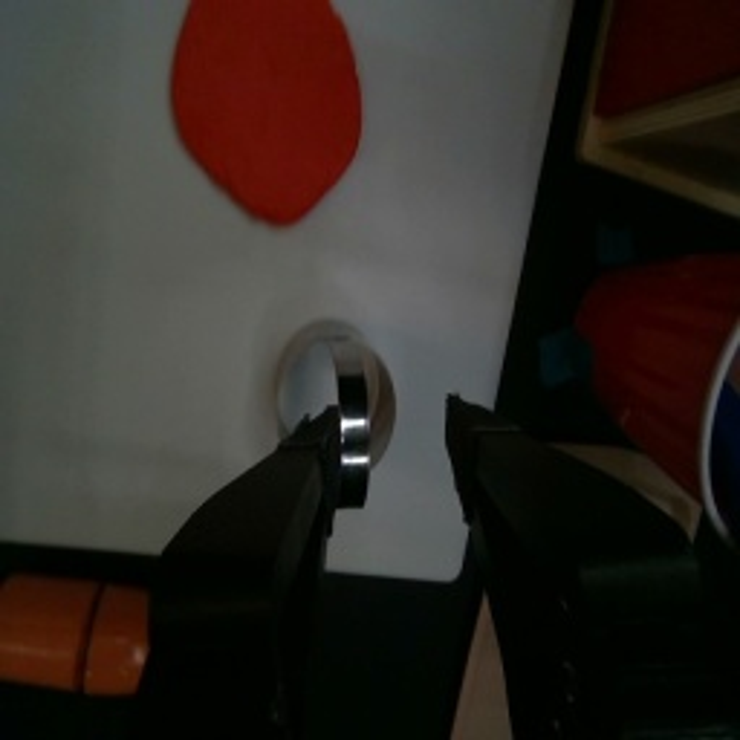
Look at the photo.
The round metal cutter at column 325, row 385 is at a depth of 10 inches.
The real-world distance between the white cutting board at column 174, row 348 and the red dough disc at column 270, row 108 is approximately 4 inches.
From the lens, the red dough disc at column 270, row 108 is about 9 inches away.
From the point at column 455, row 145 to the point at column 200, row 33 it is 5 inches.
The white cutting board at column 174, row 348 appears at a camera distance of 9 inches.
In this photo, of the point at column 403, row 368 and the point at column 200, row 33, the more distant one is the point at column 403, row 368.
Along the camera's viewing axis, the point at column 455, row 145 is 10 inches out.
